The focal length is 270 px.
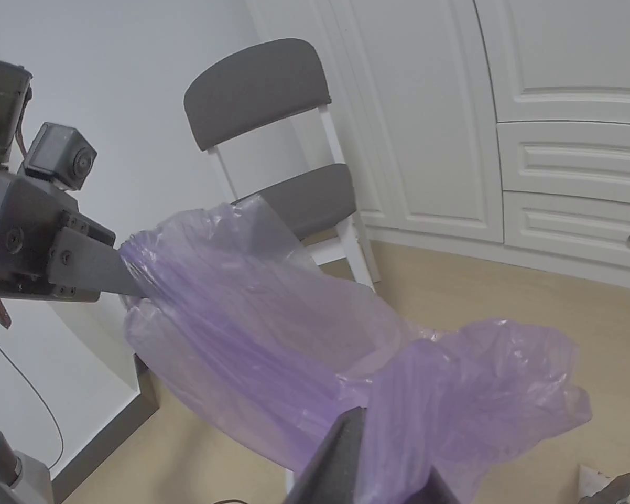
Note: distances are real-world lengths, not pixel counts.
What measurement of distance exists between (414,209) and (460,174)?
0.753ft

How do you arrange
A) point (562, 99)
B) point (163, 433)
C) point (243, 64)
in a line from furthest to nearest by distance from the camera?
point (163, 433)
point (243, 64)
point (562, 99)

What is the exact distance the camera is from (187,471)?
0.572 meters

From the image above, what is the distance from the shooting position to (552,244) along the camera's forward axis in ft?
1.864

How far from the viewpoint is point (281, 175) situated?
134.7cm

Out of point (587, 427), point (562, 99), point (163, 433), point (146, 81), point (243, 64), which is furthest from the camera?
point (146, 81)

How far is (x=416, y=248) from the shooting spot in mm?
1005

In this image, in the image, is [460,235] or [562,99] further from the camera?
[460,235]

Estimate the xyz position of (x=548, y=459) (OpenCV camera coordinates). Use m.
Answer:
(0.397, 0.367, 0.284)

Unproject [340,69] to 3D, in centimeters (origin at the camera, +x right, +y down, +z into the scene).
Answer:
(6.1, -57.9, 77.5)

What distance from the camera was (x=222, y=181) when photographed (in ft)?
2.572

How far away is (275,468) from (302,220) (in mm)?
542

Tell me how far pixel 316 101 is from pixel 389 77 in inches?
9.06

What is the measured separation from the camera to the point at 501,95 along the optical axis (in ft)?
1.589

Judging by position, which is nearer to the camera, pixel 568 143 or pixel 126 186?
pixel 568 143

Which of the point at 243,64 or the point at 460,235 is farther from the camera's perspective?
the point at 460,235

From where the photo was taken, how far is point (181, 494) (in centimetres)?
51.9

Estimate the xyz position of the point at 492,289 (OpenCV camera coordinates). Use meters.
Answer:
(0.517, 0.105, 0.679)

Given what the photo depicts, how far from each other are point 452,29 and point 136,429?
1496 millimetres

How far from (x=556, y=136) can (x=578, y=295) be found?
16.83 inches

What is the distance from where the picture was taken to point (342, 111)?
0.872 m

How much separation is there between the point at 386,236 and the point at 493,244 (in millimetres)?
449

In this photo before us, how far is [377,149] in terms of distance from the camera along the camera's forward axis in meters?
0.863
